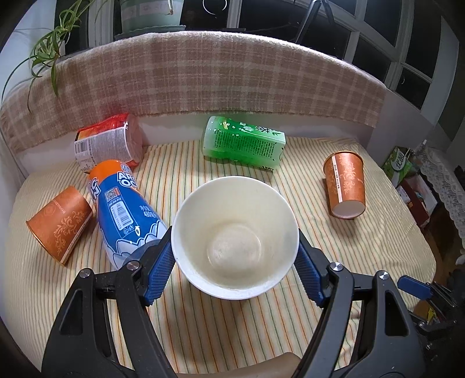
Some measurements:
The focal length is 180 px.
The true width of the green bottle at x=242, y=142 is six centimetres.
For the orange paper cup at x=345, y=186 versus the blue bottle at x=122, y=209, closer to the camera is the blue bottle.
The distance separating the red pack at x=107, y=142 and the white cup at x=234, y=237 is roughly twenty-one centimetres.
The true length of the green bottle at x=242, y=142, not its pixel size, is eleven centimetres.
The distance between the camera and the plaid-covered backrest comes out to twenty-three centimetres.
